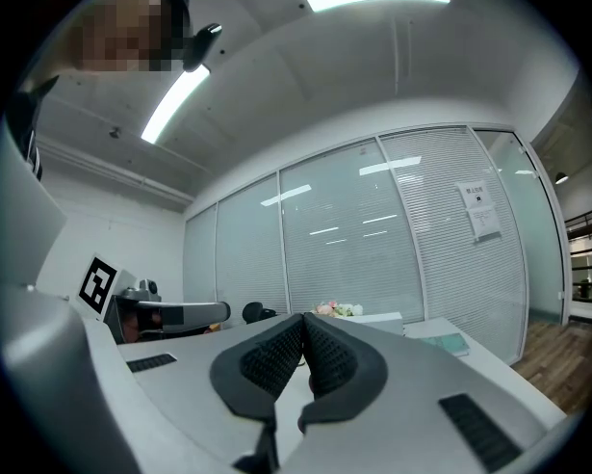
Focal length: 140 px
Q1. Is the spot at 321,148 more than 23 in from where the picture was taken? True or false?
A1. True.

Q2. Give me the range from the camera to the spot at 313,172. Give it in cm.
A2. 144.6 cm.

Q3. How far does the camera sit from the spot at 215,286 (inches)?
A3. 69.7 in.

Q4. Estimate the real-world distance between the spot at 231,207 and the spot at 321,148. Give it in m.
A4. 1.385 m.

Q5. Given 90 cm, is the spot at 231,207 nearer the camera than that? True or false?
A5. False.

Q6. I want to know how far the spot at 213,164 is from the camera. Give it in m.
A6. 2.531 m.

